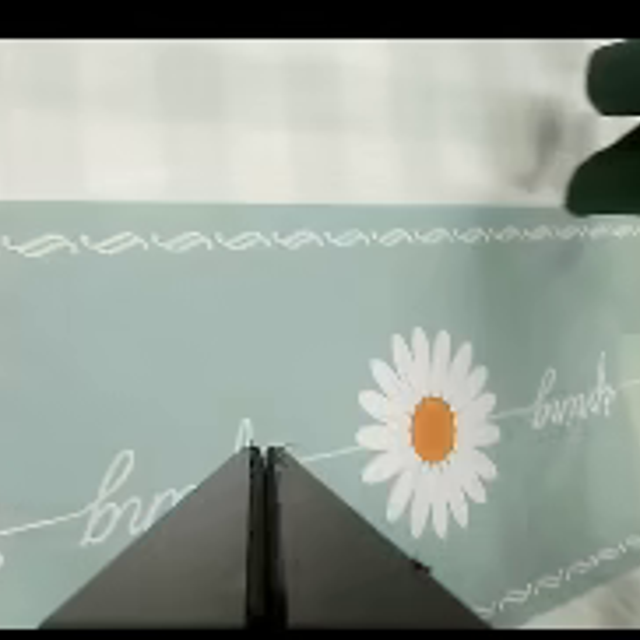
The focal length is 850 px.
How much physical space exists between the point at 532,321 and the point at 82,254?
1.024 ft

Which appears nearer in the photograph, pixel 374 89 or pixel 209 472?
pixel 209 472

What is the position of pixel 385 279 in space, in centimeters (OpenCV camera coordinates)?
(3.6, -2.2, 47.4)

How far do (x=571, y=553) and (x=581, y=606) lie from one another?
36mm

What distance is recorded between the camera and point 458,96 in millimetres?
531

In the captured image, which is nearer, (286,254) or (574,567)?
(286,254)

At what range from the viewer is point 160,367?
0.38 meters

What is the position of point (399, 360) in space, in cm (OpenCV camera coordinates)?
(4.4, 2.3, 47.4)

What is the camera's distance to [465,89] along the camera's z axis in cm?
53.7

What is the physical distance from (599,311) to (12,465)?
1.408ft

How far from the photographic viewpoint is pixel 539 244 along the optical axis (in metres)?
0.57

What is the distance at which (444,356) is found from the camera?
499 millimetres

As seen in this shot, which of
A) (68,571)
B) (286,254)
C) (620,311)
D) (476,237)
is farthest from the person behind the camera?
(620,311)

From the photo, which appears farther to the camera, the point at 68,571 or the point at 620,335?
the point at 620,335

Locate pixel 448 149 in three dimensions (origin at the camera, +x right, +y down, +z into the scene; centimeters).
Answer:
(7.7, -10.3, 52.0)

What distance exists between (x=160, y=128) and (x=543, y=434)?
317mm

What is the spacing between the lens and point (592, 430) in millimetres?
588

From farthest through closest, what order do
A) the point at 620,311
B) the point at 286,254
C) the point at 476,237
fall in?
the point at 620,311
the point at 476,237
the point at 286,254

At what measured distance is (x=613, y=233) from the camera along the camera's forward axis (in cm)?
63.0

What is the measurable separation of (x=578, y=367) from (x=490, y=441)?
4.22 inches

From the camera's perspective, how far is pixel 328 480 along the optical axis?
43.2 cm

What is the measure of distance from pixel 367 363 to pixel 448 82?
0.19 m

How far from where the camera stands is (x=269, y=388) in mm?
413
